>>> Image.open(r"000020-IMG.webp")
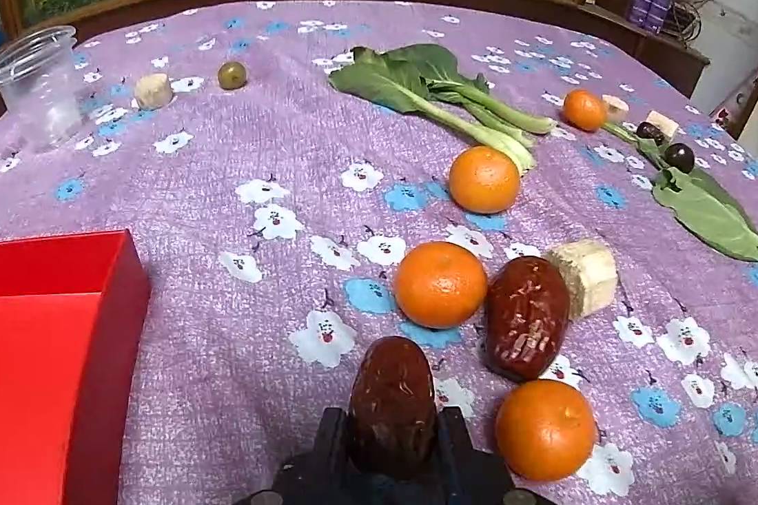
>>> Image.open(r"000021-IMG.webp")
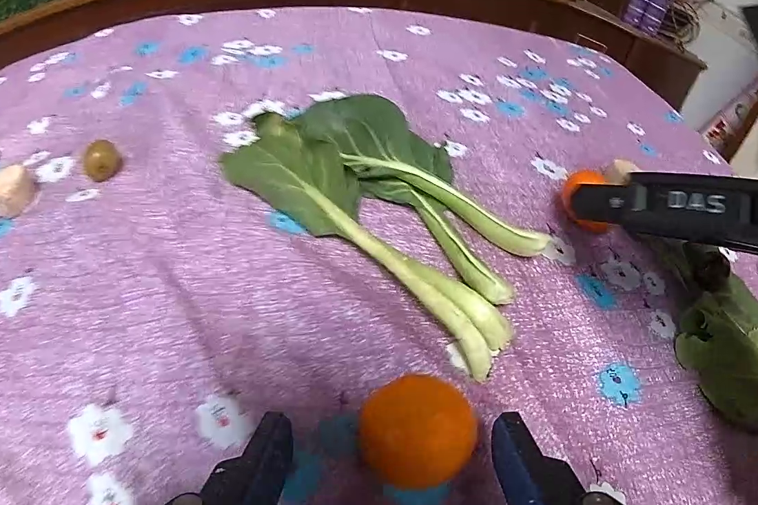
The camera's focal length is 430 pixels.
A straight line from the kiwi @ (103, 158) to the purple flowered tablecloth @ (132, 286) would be 94 millimetres long.
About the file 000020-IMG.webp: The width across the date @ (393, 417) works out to 25 millimetres.
